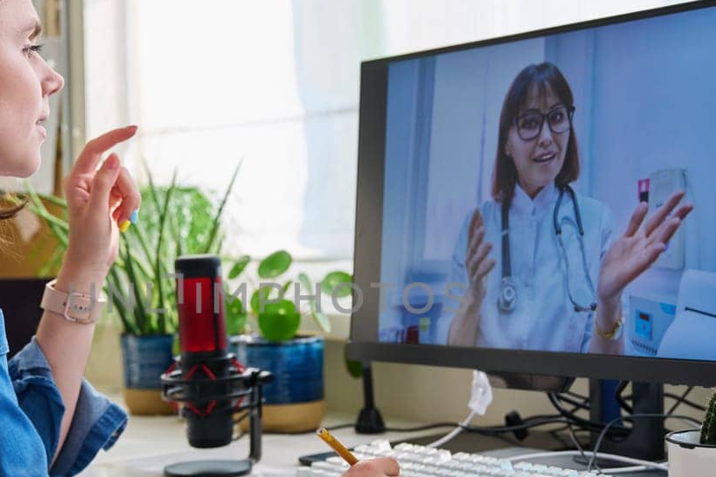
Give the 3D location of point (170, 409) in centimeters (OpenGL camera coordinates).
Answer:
(-31, -28, -182)

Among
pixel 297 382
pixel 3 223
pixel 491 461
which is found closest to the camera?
pixel 491 461

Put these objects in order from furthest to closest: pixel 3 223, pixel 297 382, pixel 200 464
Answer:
pixel 3 223
pixel 297 382
pixel 200 464

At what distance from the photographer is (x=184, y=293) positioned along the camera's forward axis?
4.60 feet

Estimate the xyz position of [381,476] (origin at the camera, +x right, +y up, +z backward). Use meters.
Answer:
(0.02, -0.20, -0.94)

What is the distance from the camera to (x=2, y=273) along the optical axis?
7.93ft

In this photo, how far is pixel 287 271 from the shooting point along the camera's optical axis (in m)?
1.94

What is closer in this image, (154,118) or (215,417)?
(215,417)

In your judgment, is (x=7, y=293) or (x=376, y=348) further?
(x=7, y=293)

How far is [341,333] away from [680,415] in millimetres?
612

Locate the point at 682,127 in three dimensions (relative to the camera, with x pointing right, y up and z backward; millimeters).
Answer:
(311, 106, -1117)

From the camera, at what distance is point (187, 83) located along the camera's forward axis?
91.1 inches

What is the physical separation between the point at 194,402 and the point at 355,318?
0.75ft

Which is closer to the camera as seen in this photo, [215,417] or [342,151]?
[215,417]

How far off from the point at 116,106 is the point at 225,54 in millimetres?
368

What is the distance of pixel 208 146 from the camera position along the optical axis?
2262mm

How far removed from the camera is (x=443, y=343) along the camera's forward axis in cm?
130

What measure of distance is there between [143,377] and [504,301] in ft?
2.56

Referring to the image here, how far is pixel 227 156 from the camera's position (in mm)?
2218

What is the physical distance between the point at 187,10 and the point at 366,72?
3.27 ft

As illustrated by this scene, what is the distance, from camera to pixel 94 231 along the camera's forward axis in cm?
122

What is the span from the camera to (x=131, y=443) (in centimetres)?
155

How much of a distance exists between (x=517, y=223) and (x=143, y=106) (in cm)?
138
